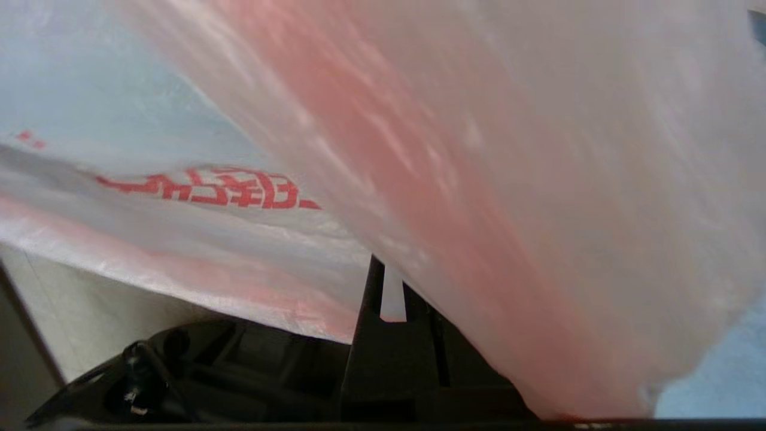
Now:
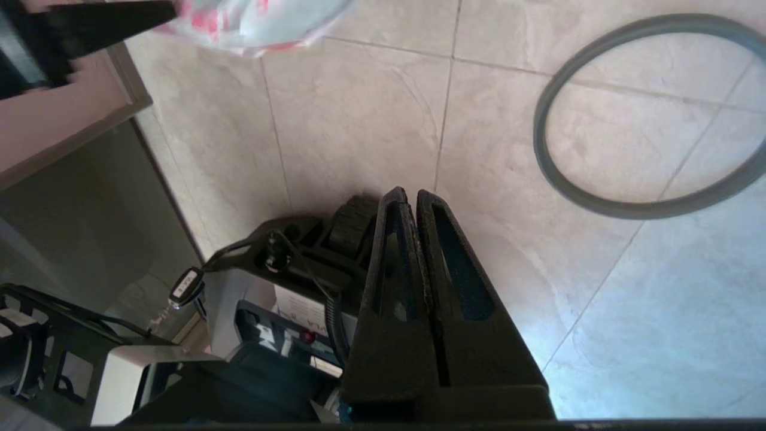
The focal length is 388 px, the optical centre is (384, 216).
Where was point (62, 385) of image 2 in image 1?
out of view
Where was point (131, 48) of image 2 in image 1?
out of view
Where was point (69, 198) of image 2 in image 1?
out of view
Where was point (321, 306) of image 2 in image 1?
out of view
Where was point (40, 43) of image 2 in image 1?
moved
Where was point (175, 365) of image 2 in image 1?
out of view
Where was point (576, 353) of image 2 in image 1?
out of view
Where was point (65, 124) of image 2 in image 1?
out of view
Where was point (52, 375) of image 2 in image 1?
out of view
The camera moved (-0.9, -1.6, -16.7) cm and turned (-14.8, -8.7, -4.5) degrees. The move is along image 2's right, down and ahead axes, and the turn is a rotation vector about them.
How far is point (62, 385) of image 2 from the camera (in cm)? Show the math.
In image 1: out of view, so can't triangulate
Depth by eye ≈ 54.3 cm
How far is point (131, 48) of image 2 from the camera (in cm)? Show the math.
In image 1: out of view, so can't triangulate
Depth by eye ≈ 70.5 cm
